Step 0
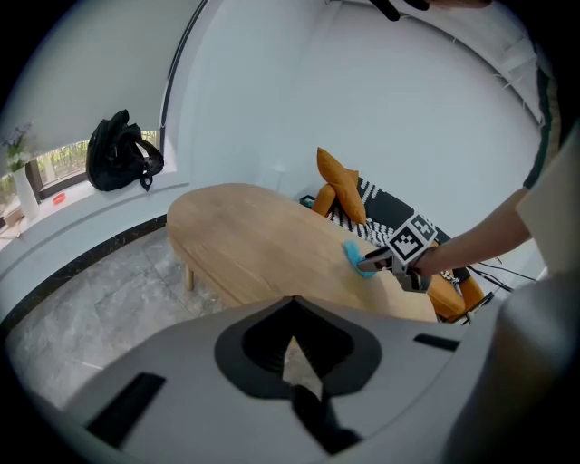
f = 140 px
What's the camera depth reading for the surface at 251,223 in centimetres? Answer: 40.0 centimeters
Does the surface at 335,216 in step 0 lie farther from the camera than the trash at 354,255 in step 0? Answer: yep
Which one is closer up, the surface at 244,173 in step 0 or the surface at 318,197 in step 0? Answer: the surface at 318,197 in step 0
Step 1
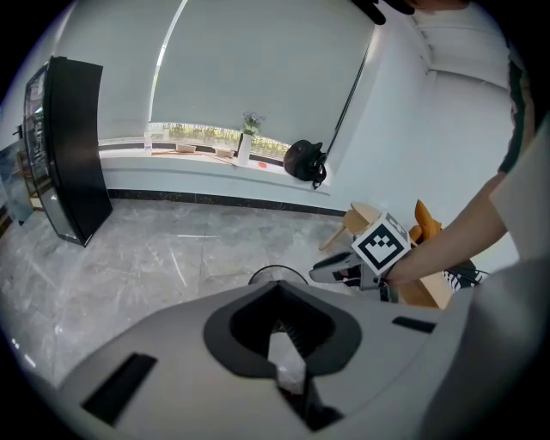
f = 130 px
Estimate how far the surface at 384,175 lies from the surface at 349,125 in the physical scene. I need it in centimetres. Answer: 95.6 centimeters
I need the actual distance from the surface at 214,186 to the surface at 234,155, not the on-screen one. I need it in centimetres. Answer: 39.4 centimeters
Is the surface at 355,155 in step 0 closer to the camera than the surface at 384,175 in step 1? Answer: yep
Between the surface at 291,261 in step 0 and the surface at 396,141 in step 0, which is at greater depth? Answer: the surface at 396,141 in step 0
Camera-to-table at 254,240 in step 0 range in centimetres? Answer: 34.6 centimeters
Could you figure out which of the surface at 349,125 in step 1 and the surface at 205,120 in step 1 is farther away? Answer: the surface at 349,125 in step 1
